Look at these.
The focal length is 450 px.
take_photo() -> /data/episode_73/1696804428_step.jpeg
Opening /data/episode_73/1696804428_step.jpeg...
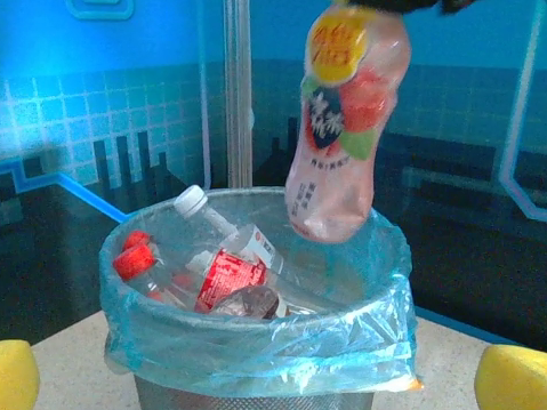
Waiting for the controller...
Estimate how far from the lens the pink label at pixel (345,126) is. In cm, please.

about 29.4 cm

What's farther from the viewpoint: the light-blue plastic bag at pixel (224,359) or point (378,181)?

point (378,181)

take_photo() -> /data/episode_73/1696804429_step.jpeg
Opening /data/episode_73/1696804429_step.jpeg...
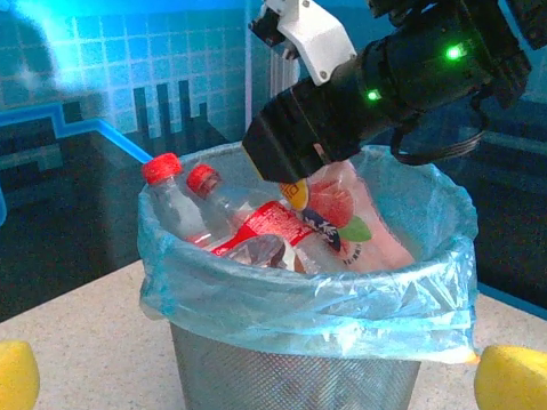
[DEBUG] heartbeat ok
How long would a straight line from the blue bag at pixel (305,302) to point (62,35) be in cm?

about 51.5 cm

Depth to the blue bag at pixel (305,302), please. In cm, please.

about 25.5 cm

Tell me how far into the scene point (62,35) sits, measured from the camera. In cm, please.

about 56.9 cm

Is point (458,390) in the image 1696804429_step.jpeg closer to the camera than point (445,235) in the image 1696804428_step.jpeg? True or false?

true

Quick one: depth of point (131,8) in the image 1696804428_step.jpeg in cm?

about 69.0 cm

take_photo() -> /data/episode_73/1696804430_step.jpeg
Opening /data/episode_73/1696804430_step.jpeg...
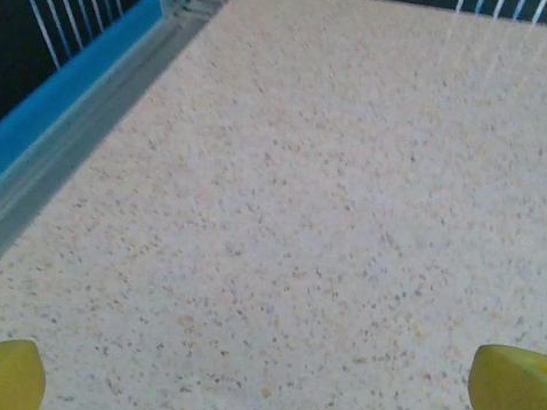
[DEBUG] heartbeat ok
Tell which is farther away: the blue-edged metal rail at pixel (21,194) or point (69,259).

the blue-edged metal rail at pixel (21,194)

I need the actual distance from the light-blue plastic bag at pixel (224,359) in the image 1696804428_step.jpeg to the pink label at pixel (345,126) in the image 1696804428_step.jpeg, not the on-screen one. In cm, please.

about 16.7 cm

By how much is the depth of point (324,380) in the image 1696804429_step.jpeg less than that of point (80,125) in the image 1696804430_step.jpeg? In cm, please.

6.2 cm

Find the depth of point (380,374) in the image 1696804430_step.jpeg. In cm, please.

about 22.1 cm

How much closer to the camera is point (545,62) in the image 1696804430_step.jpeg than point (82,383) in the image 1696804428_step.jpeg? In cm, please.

18.9 cm

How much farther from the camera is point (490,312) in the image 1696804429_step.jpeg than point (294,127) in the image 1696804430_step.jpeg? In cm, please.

33.2 cm

